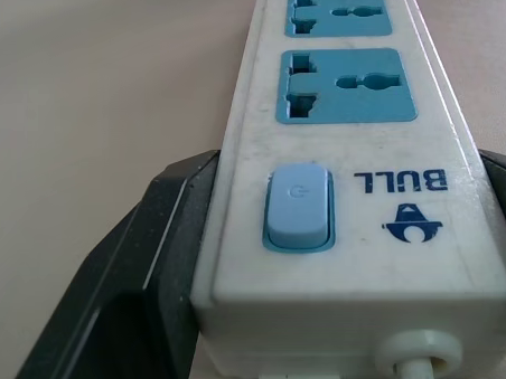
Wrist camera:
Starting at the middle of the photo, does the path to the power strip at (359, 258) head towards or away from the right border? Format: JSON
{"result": "towards"}
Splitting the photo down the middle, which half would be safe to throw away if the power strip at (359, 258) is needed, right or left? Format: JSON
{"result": "left"}
